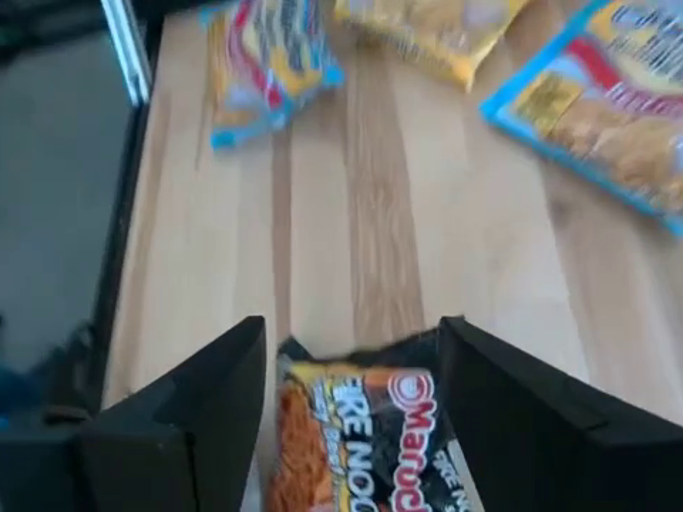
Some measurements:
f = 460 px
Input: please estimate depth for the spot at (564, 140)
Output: around 31 cm
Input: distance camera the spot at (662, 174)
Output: around 28 cm
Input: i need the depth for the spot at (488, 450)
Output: around 8 cm
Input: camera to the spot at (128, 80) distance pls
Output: around 43 cm
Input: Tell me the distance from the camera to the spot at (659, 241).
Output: around 29 cm
